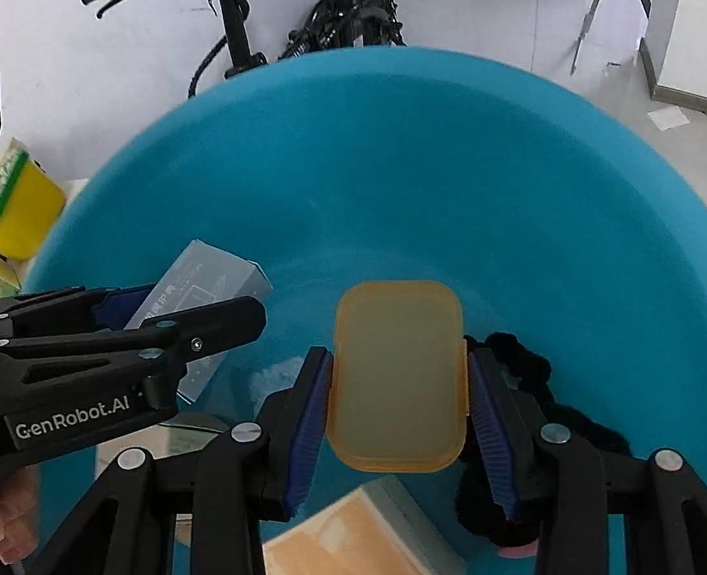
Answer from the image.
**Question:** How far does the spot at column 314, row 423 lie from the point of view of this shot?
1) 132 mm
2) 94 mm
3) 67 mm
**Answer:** 2) 94 mm

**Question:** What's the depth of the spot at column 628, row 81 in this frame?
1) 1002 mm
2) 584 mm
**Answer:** 1) 1002 mm

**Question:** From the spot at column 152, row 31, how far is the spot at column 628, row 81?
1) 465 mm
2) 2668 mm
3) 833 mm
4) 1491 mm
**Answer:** 4) 1491 mm

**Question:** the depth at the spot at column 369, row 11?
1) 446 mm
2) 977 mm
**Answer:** 2) 977 mm

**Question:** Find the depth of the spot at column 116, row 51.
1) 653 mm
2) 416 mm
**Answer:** 1) 653 mm

